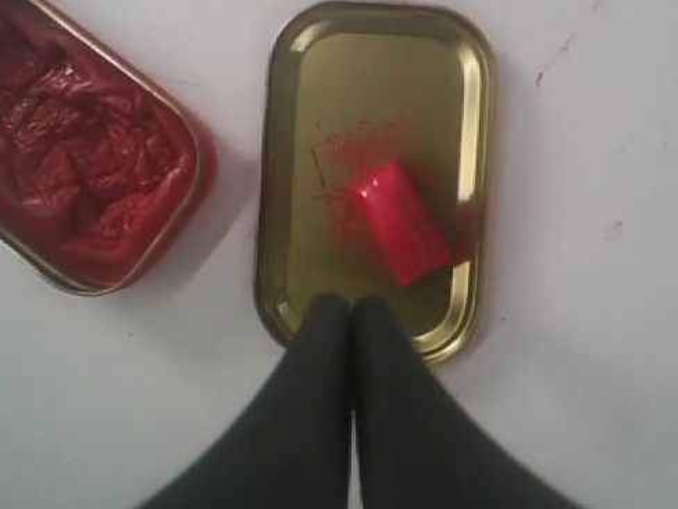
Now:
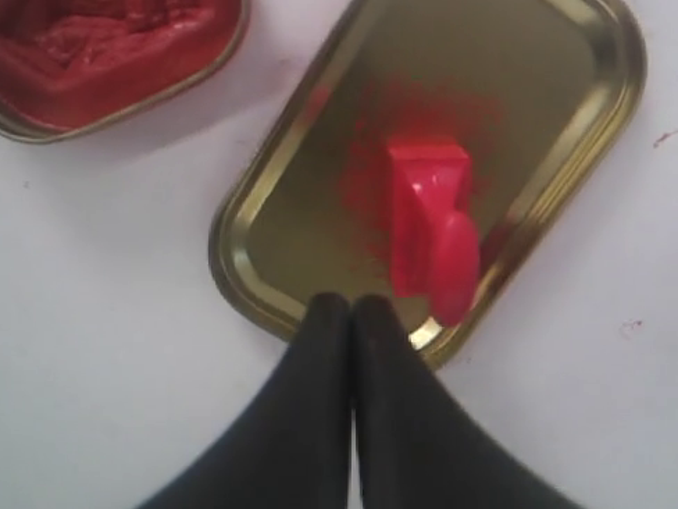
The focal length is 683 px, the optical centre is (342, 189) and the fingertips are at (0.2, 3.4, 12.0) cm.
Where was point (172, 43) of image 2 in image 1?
[171, 187]
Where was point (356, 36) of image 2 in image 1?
[285, 124]
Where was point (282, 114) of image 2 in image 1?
[261, 201]
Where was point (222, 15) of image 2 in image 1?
[191, 155]
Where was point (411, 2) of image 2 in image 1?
[308, 82]
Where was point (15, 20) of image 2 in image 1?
[76, 222]
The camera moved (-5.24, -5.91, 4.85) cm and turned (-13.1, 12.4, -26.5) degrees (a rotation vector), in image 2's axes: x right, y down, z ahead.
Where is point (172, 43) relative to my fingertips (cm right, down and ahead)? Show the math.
In image 1: (171, 187)
Lens distortion: small
Without the rotation = (171, 187) rotated by (13.1, -12.4, 26.5) degrees = (56, -97)
Disparity in y = -97 - 43 = -140 px
Pixels from centre = -97 - 189 = -286 px
Depth = (focal length · move down - pixels from centre · move ahead) / disparity = (683 · (-5.91) - (-286) · 4.85) / (-140) = (-4036.53 - (-1387.1)) / (-140) = -2649.43 / (-140) = 18.9 cm
Right of the camera = (x - centre x) · depth / focal length = (172 - 342) · 18.9 / 683 = -4.7 cm
Down from the camera = (y - centre y) · depth / focal length = (43 - 189) · 18.9 / 683 = -4.0 cm
Offset = (right, down, depth) - fingertips = (-4.7, -4.0, 18.9) - (0.2, 3.4, 12.0) = (-4.9, -7.4, 6.9) cm
If I closed now, would that point be between the fingertips? no
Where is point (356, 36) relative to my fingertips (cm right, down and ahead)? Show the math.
In image 1: (285, 124)
Lens distortion: small
Without the rotation = (285, 124) rotated by (13.1, -12.4, 26.5) degrees = (206, -97)
Disparity in x = 206 - 356 = -150 px
Pixels from centre = 206 - 342 = -136 px
Depth = (focal length · move right - pixels from centre · move ahead) / disparity = (683 · (-5.24) - (-136) · 4.85) / (-150) = (-3578.92 - (-659.6)) / (-150) = -2919.32 / (-150) = 19.5 cm
Right of the camera = (x - centre x) · depth / focal length = (356 - 342) · 19.5 / 683 = 0.4 cm
Down from the camera = (y - centre y) · depth / focal length = (36 - 189) · 19.5 / 683 = -4.4 cm
Offset = (right, down, depth) - fingertips = (0.4, -4.4, 19.5) - (0.2, 3.4, 12.0) = (0.2, -7.8, 7.5) cm
If I closed now, would that point be between the fingertips? no
